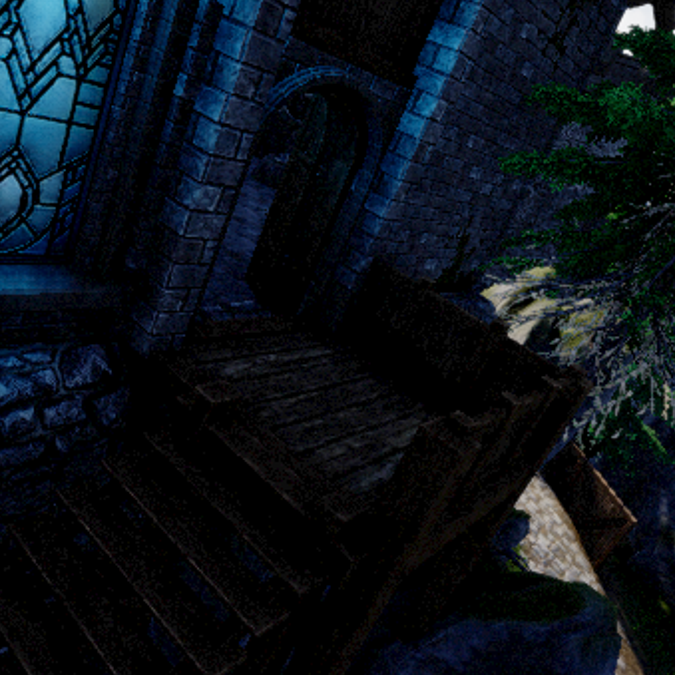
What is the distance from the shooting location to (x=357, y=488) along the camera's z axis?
5.32m

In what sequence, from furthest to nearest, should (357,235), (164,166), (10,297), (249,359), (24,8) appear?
(357,235) > (249,359) > (164,166) > (10,297) > (24,8)

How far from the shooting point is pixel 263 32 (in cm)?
485

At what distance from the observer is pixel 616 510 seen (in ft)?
64.4

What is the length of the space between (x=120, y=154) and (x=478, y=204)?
6921 mm

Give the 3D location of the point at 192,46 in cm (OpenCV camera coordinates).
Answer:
(-113, -223, 487)

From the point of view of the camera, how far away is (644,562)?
74.0 feet

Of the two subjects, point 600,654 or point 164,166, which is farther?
point 600,654

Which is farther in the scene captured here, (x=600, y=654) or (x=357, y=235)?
(x=600, y=654)

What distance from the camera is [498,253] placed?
37453mm

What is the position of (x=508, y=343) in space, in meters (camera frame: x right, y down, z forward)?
(1.84, 0.07, 7.11)

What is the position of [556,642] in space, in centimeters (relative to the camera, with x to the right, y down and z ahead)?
(268, 377, 802)

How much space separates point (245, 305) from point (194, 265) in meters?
2.34

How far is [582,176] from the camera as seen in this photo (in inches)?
336

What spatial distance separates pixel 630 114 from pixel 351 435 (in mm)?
4824

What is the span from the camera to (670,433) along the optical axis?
25929 mm

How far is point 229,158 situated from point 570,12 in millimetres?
6665

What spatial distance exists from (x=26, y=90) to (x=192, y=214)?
1.52m

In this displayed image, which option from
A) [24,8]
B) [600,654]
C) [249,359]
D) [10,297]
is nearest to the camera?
[24,8]

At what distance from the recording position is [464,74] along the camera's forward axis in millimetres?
7315

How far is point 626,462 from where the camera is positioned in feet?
78.5

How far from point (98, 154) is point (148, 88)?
2.09 feet

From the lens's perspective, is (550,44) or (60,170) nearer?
(60,170)
